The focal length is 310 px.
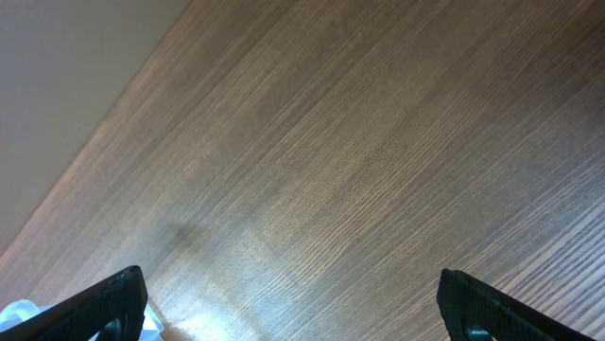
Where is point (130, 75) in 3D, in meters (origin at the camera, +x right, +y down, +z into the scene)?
(-0.255, -0.142, 0.461)

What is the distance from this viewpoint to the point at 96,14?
0.38 metres

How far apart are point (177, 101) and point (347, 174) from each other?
26.5 centimetres

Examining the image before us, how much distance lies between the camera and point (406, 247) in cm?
31.0

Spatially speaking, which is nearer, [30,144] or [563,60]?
[563,60]

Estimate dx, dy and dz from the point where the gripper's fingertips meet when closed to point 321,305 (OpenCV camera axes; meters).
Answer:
(0.024, 0.112, 0.235)

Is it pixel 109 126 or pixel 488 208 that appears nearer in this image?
pixel 488 208

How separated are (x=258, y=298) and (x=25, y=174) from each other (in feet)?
1.30

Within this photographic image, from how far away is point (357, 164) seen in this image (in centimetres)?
33.8

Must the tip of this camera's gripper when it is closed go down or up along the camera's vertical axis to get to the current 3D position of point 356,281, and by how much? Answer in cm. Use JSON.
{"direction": "down", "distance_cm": 8.3}

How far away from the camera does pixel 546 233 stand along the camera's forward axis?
0.896ft

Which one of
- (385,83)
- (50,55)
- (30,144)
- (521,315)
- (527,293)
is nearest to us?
(521,315)

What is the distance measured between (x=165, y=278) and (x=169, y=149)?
17.2cm

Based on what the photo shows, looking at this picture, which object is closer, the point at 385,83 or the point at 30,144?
the point at 385,83

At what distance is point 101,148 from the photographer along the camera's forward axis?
18.51 inches

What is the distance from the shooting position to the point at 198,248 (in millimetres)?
390

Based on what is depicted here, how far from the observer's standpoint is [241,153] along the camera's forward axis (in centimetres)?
38.7

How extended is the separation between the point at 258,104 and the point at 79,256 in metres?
0.36

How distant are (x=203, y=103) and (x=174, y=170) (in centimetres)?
9.9

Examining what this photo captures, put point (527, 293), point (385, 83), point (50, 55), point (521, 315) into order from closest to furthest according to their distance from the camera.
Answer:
point (521, 315)
point (527, 293)
point (385, 83)
point (50, 55)

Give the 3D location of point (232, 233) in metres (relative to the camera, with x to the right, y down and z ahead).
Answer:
(-0.083, 0.079, 0.377)

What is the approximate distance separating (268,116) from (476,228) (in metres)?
0.26

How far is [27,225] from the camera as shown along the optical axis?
1.646ft

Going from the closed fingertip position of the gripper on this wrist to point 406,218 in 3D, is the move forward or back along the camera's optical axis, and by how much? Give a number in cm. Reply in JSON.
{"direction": "forward", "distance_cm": 21.9}

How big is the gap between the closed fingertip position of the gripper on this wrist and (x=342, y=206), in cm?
24.7

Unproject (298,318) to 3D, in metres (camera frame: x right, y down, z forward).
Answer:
(-0.002, 0.164, 0.336)

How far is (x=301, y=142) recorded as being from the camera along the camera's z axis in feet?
1.19
